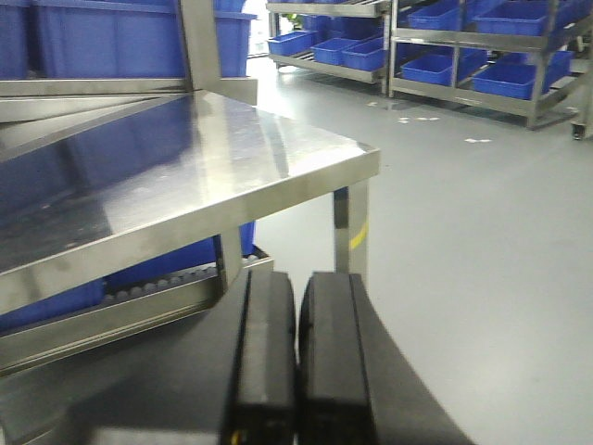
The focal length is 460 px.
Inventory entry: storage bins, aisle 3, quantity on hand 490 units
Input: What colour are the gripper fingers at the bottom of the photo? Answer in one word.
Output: Black
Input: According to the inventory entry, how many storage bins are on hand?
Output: There are 490 units on hand.
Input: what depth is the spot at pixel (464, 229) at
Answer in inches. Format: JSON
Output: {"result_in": 74}
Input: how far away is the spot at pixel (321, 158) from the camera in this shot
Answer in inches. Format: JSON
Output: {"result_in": 23}
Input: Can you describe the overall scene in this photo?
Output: The photo shows an indoor work area with a shiny metal table on the left and a smooth, pale floor. Metal racks holding blue containers stand in the background. Two dark gripper fingers reach into view from the bottom edge.
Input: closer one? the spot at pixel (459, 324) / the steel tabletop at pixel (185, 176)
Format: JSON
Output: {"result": "steel tabletop at pixel (185, 176)"}
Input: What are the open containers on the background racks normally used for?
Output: Storing and sorting items
